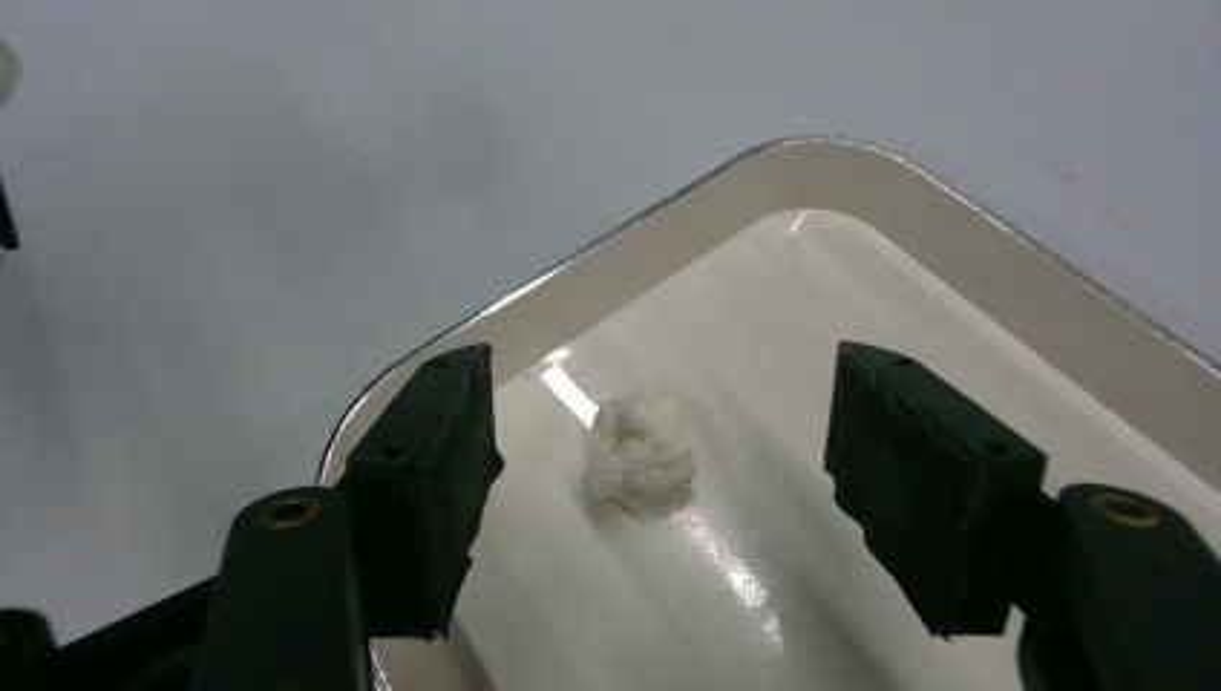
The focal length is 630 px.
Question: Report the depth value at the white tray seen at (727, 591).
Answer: 11.6 centimetres.

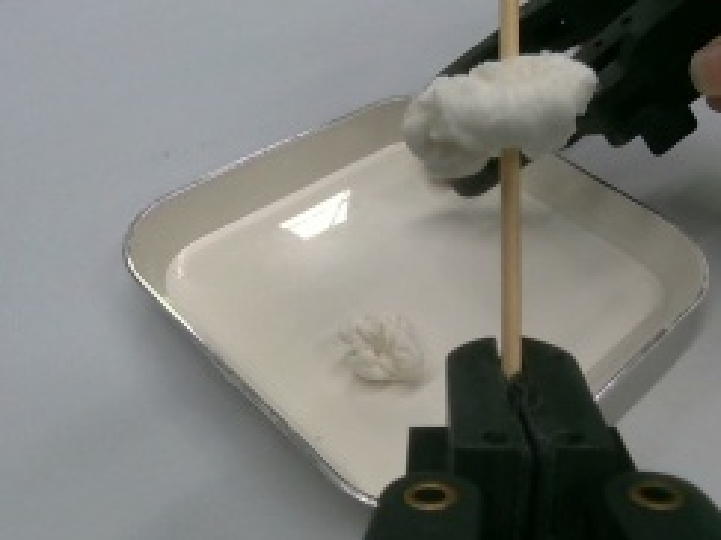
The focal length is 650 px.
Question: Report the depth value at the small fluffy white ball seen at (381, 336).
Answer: 18.7 centimetres.

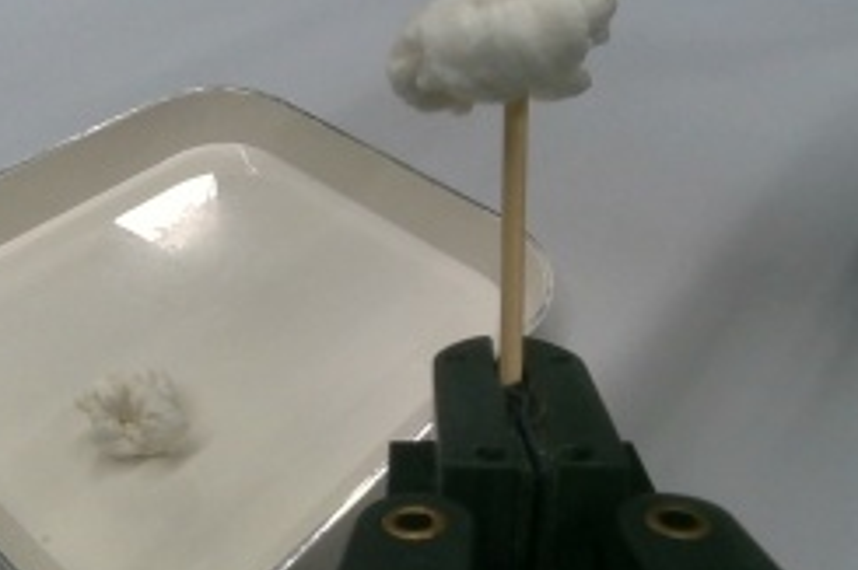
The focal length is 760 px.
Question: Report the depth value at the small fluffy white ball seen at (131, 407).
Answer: 17.3 centimetres.

